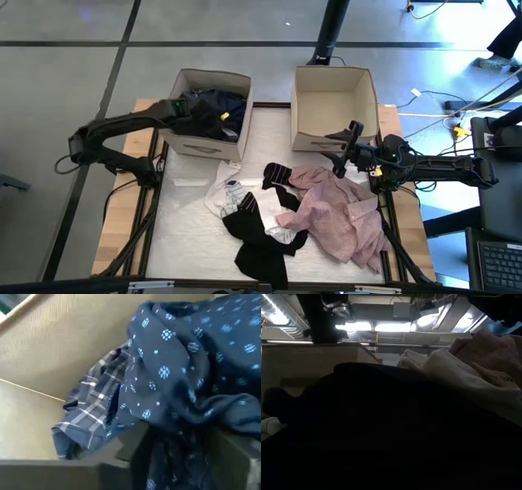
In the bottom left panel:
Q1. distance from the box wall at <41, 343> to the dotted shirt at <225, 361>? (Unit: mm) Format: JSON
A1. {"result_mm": 195}

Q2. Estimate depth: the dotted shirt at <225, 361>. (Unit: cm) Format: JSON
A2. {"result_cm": 8.7}

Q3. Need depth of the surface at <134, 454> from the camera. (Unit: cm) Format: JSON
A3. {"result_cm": 6.5}

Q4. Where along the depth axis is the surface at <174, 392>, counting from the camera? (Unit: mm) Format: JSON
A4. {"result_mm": 81}

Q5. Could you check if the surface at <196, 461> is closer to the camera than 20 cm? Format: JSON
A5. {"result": true}

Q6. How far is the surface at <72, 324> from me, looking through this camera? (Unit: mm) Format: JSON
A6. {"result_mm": 212}

